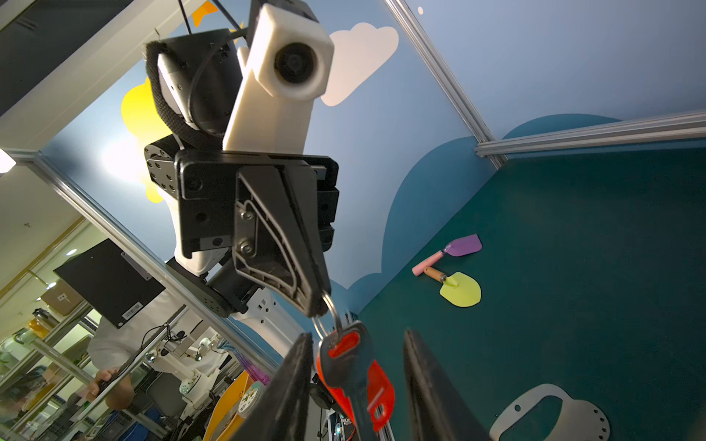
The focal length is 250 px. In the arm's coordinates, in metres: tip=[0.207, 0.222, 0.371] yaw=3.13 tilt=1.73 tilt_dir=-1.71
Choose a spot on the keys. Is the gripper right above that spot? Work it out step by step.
Keys: pixel (355, 366)
Where the gripper would land: below the image
Gap right in the image: about -0.008 m
Gap up in the image: about 0.005 m
Image right, in the arm's axes = (cos(yaw), sin(yaw)) = (cos(3.13), sin(3.13)) = (-1.000, 0.012)
Image up, in the arm's axes = (-sin(yaw), cos(yaw)) = (-0.012, -1.000)
Move = gap right * image right + gap up * image up = -0.008 * (-1.000, 0.012) + 0.005 * (-0.012, -1.000) = (0.008, -0.005) m
New position = tip + move = (0.207, 0.222) + (0.008, -0.005) = (0.215, 0.217) m
Length of the move = sqrt(0.008^2 + (-0.005)^2) = 0.009 m
Lined up (within 0.02 m)? 0.009 < 0.02, so yes
